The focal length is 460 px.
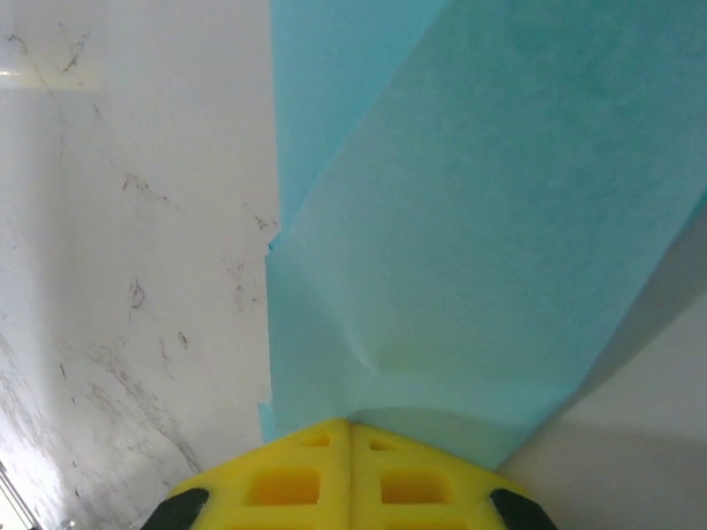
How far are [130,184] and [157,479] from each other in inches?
4.69

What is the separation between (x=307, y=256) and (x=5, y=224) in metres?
0.210

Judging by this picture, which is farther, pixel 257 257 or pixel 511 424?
pixel 257 257

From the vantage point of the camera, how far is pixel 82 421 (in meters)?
0.224

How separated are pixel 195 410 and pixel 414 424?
0.268 feet

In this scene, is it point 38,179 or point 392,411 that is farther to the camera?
point 38,179

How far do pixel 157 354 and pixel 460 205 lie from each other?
0.116 meters

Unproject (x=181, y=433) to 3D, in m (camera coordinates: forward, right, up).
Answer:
(0.149, -0.057, -0.056)

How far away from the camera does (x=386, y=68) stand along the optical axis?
6.9 cm

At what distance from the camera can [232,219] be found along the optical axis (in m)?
0.100

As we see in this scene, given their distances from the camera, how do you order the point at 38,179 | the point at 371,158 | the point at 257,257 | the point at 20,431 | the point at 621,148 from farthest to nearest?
the point at 20,431
the point at 38,179
the point at 257,257
the point at 371,158
the point at 621,148

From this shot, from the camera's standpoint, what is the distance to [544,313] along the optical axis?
0.065 m

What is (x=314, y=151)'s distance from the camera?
0.082 meters

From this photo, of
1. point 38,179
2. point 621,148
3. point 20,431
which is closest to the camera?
point 621,148

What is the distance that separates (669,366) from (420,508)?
0.116 feet

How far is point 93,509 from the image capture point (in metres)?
0.257

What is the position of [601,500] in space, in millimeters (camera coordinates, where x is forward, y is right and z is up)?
(63, 35, -33)

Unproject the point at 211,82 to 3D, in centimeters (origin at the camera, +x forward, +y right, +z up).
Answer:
(9.3, -2.9, 3.8)

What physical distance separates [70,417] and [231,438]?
0.162m

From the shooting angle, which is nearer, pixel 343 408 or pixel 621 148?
pixel 621 148

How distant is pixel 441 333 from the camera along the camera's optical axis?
7.7cm

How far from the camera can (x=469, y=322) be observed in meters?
0.073

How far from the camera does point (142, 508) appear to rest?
19.8 centimetres
